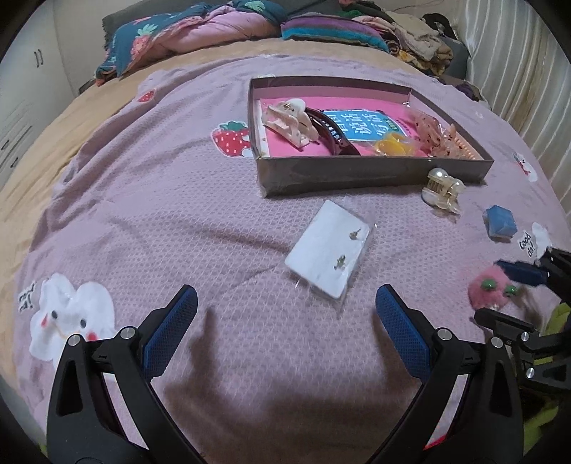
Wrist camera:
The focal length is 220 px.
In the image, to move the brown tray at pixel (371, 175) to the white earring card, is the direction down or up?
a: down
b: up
a
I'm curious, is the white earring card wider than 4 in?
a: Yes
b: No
b
